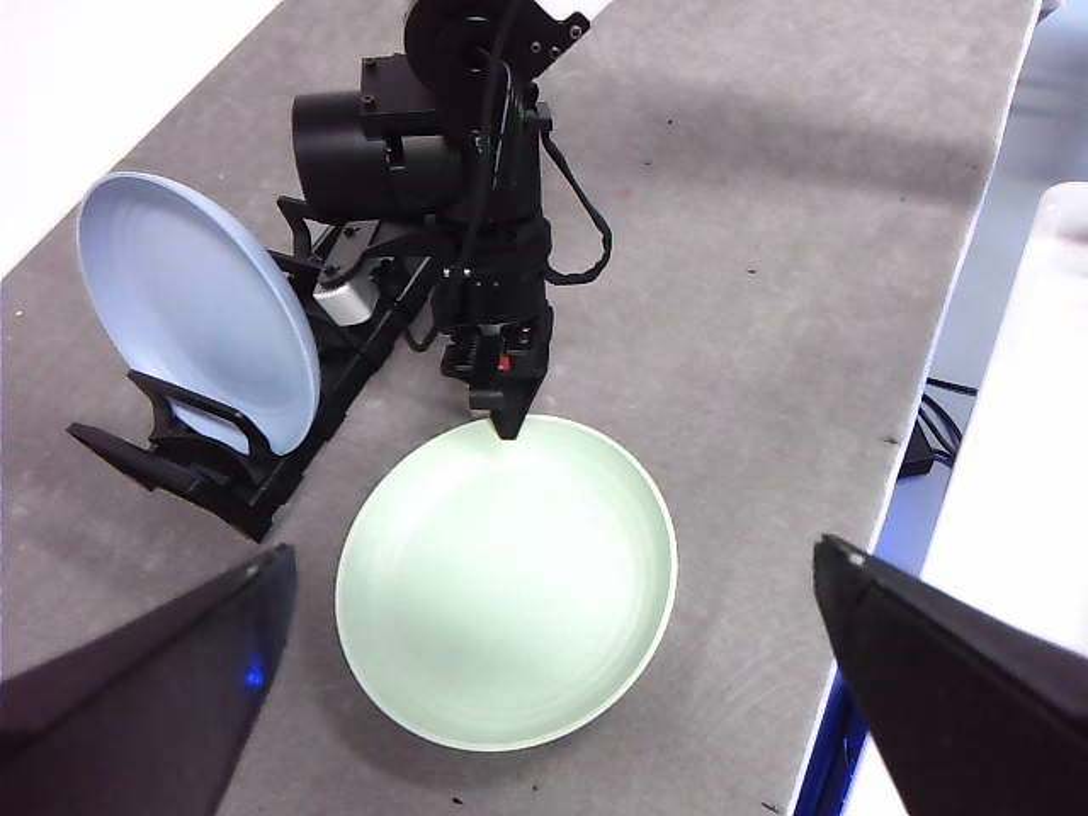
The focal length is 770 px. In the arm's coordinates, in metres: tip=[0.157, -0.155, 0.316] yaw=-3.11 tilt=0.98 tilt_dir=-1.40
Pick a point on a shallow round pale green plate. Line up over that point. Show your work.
Shallow round pale green plate: pixel (507, 577)
Spot straight below the gripper: below the picture
Error right in the picture ≈ -0.097 m
Error up in the picture ≈ 0.128 m
Picture right, in the arm's axes = (cos(yaw), sin(yaw)) = (cos(-3.11), sin(-3.11)) = (-1.000, -0.032)
Picture up, in the arm's axes = (-sin(yaw), cos(yaw)) = (0.032, -1.000)
Move = error right × picture right + error up × picture up = -0.097 × (-1.000, -0.032) + 0.128 × (0.032, -1.000) = (0.101, -0.125) m
Goal = tip + move = (0.157, -0.155) + (0.101, -0.125) = (0.258, -0.280) m
Distance to move = √(0.101² + (-0.125)²) = 0.161 m
Lined up before the move (within 0.02 m)? 0.161 ≥ 0.02, so no
